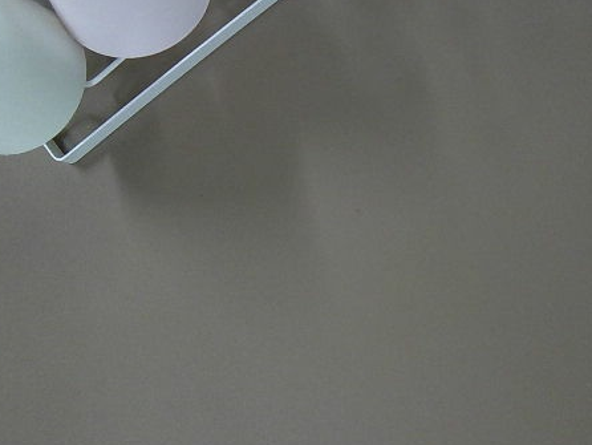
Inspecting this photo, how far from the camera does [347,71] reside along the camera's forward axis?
36.9cm

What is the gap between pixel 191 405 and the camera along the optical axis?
0.38 meters

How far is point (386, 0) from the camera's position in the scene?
36.6 cm

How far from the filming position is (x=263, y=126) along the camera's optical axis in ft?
1.24

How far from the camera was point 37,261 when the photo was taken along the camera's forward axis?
401mm

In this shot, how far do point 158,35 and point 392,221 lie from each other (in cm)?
16.7

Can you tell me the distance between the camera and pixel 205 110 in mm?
384

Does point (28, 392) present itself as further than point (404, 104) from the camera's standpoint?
Yes

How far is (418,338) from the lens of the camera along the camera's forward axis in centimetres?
35.8

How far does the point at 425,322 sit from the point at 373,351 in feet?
0.12

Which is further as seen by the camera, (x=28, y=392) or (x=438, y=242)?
(x=28, y=392)

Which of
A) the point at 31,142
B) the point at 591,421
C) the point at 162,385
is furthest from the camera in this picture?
the point at 162,385

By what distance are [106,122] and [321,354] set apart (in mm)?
192

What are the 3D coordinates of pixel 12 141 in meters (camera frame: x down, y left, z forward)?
(-0.036, 0.126, 0.286)

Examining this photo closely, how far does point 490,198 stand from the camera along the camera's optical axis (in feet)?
1.16

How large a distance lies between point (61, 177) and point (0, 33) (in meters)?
0.15

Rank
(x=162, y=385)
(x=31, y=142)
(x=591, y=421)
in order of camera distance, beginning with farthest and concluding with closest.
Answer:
(x=162, y=385) > (x=591, y=421) > (x=31, y=142)

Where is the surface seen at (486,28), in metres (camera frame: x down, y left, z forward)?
(-0.114, -0.112, 0.355)

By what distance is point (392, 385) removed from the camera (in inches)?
14.17

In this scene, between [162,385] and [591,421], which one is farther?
[162,385]

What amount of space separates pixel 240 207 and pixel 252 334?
3.01 inches

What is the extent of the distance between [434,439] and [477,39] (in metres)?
0.23

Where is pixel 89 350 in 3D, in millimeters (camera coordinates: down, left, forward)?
(79, 127, 393)
